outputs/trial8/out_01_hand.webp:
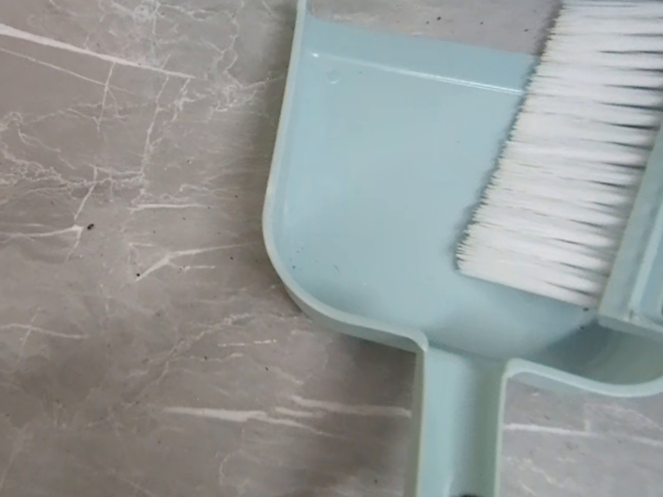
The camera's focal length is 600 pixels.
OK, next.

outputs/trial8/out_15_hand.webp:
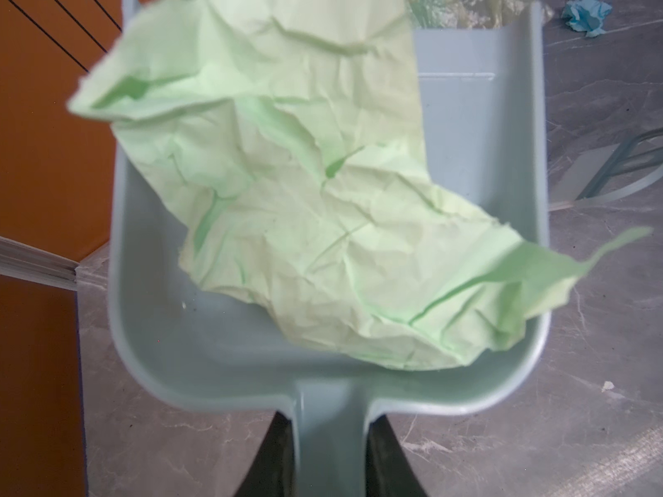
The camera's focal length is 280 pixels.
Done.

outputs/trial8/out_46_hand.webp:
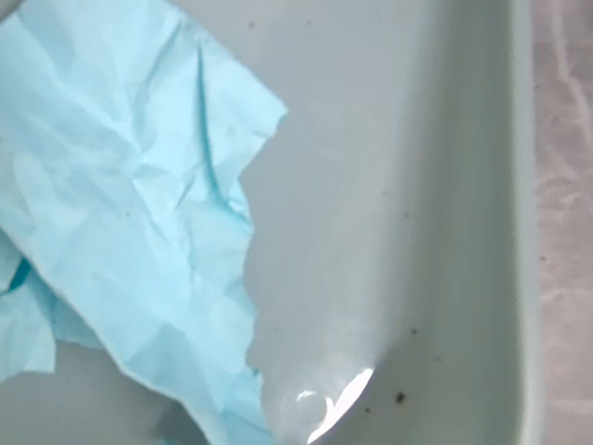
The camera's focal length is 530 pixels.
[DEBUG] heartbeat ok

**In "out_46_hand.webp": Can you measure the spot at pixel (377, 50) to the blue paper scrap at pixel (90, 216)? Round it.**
0.06 metres

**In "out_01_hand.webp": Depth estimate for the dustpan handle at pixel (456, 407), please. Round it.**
0.18 metres

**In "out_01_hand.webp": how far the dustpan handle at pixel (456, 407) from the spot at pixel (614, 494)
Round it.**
0.05 metres

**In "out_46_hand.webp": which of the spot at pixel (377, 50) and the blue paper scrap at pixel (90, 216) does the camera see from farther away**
the spot at pixel (377, 50)

